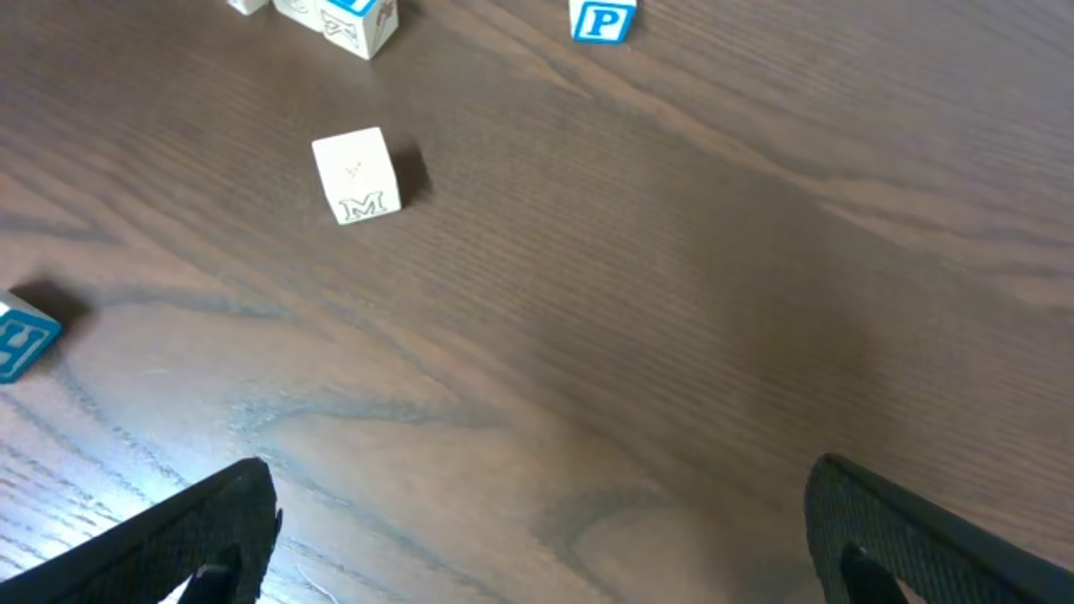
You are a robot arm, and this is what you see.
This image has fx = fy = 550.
* **the cube @ (x=348, y=31) / the block @ (x=353, y=156) distance (meters):** 0.083
* **gripper opening for the block @ (x=353, y=156) (meters):** 0.030
